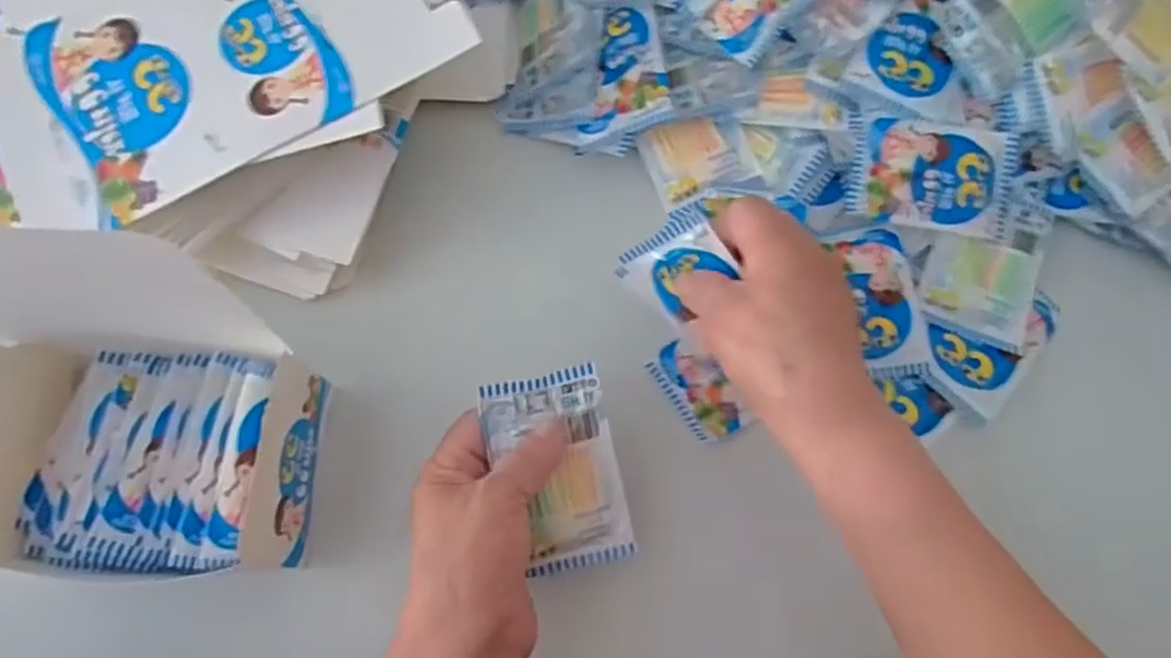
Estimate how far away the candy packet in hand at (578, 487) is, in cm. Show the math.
Edge pixels: (534, 378), (576, 567)
Actual size ≈ 10.0 cm
Size in the image = √((576 - 534)² + (567 - 378)²) = 194 px
Focal length ≈ 770 px
Distance from the camera = focal length × actual size / size in the image = 770 × 10.0 / 194 = 39.7 cm
